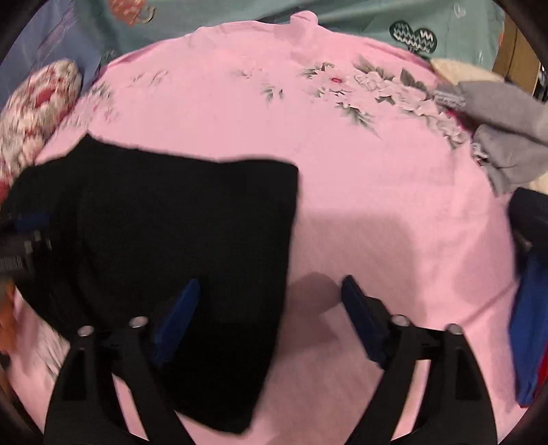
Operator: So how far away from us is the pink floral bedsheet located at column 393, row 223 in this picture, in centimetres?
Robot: Roughly 13.9 cm.
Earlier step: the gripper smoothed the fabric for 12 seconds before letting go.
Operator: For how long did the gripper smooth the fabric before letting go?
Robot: 12 seconds
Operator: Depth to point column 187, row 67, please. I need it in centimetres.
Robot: Roughly 27.8 cm.
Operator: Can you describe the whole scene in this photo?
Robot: A black piece of fabric lies on a pink cloth decorated with flowers, with dark gripper fingers reaching in from the bottom. Other fabrics are gathered around the edges, including grey cloth on the right and a patterned one on the left.
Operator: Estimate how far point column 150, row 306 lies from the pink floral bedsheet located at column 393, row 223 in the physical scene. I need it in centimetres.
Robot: Roughly 17.4 cm.
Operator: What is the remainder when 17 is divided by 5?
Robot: The remainder is 2, because 5 goes into 17 three times to make 15.
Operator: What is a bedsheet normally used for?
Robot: It is used to cover a mattress so that people can sleep on a clean, soft surface.
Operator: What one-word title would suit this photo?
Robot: Laundry
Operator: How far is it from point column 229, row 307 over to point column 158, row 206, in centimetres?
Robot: Roughly 8.8 cm.
